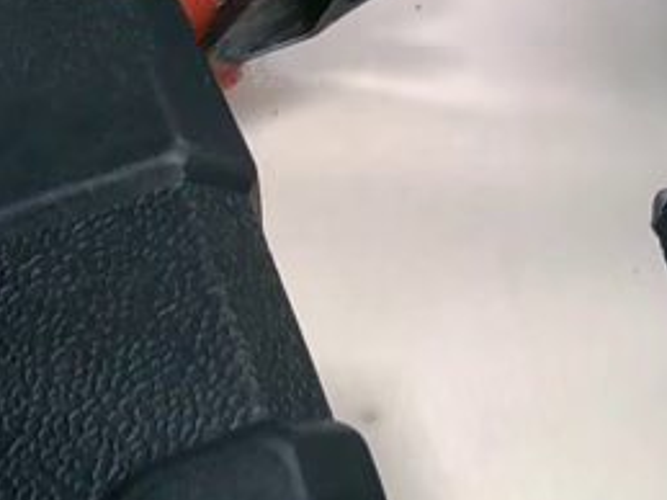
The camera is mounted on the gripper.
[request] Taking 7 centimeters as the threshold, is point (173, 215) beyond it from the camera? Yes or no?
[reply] yes
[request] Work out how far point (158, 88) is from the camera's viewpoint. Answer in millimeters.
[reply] Maybe 117 millimeters.
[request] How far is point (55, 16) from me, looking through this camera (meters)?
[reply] That's 0.122 meters.
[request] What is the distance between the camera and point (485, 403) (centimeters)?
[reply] Estimated at 16.3 centimeters.
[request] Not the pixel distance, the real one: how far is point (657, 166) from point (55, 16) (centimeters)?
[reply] The distance is about 12.2 centimeters.
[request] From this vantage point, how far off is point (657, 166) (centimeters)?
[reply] Point (657, 166) sits about 19.7 centimeters away.
